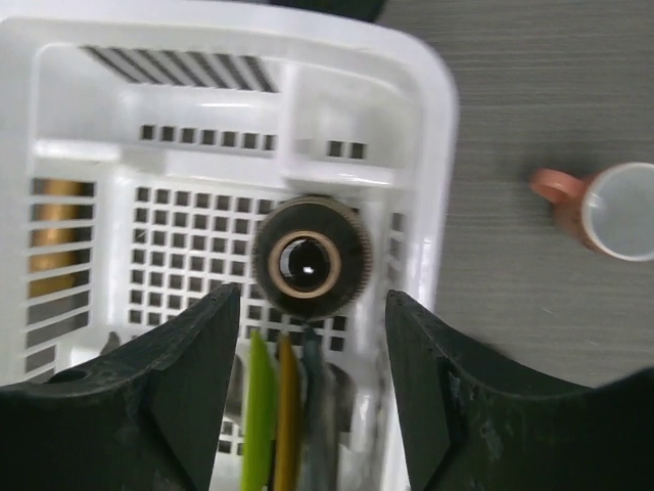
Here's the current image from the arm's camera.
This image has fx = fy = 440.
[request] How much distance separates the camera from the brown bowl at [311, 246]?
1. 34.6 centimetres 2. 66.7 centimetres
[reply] 1.
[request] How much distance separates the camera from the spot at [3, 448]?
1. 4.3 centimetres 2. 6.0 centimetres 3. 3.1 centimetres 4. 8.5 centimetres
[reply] 1.
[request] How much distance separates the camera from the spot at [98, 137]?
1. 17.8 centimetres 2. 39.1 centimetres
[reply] 2.
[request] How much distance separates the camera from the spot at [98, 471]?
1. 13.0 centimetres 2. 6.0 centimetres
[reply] 2.
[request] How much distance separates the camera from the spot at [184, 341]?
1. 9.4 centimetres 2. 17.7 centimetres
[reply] 1.
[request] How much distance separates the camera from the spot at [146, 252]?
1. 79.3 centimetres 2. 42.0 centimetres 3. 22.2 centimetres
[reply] 2.
